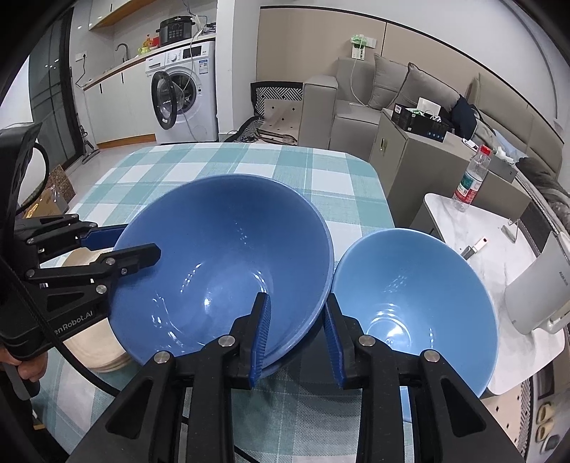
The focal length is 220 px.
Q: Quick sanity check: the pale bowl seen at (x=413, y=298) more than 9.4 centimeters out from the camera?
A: yep
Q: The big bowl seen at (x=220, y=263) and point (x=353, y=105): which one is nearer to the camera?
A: Comparing how far the big bowl seen at (x=220, y=263) and point (x=353, y=105) are from the camera, the nearer is the big bowl seen at (x=220, y=263).
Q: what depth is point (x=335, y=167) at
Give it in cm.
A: Along the camera's viewing axis, point (x=335, y=167) is 43.0 centimeters out.
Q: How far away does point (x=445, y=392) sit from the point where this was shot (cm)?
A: Measured from the camera, point (x=445, y=392) is 4.6 centimeters away.
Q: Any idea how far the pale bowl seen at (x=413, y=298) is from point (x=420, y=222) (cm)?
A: The real-world distance between the pale bowl seen at (x=413, y=298) and point (x=420, y=222) is approximately 46.8 centimeters.
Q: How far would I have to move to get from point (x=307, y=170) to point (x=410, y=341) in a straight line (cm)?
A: Point (x=307, y=170) and point (x=410, y=341) sit about 34.7 centimeters from each other.
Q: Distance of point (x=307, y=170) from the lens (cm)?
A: Looking through the camera, point (x=307, y=170) is about 41.1 centimeters away.
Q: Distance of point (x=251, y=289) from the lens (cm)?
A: The camera sees point (x=251, y=289) at a depth of 19.3 centimeters.
